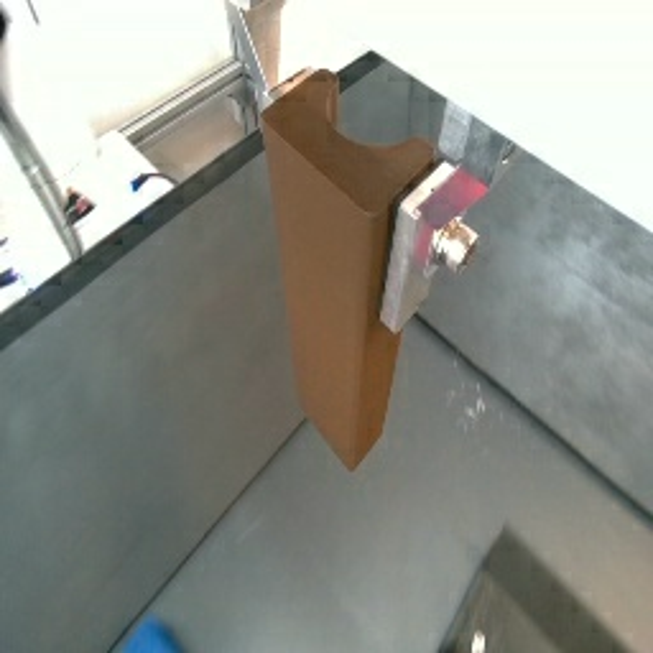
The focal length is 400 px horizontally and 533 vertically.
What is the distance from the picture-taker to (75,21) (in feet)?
2.091

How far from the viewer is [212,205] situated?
39.0 cm

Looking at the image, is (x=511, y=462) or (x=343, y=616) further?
(x=511, y=462)

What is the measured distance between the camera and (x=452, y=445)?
0.439m

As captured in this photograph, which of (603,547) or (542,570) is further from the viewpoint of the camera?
(603,547)

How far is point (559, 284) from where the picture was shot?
433 mm

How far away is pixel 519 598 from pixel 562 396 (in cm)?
16.9

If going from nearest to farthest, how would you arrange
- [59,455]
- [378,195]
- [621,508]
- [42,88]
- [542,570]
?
[378,195] → [59,455] → [542,570] → [42,88] → [621,508]

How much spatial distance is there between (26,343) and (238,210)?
7.91 inches

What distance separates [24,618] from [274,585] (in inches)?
7.93

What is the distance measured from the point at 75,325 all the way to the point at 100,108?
54.4 centimetres

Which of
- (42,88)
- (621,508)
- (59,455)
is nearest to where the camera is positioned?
(59,455)

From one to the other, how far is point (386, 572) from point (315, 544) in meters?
0.071

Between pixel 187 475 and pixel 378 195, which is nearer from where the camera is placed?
pixel 378 195

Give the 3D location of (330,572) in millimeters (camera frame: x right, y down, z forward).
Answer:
(11, 175, 381)

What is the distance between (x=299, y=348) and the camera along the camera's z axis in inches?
7.65

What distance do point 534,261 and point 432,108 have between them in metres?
0.191

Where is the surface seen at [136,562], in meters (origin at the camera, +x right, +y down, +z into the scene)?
(-0.165, 0.158, 0.358)

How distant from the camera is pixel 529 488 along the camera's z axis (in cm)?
41.6

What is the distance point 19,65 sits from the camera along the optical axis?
356 mm

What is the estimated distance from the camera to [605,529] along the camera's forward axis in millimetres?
396

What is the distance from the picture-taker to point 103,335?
0.341 metres

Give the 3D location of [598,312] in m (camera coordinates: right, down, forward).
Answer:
(0.294, -0.013, 0.416)
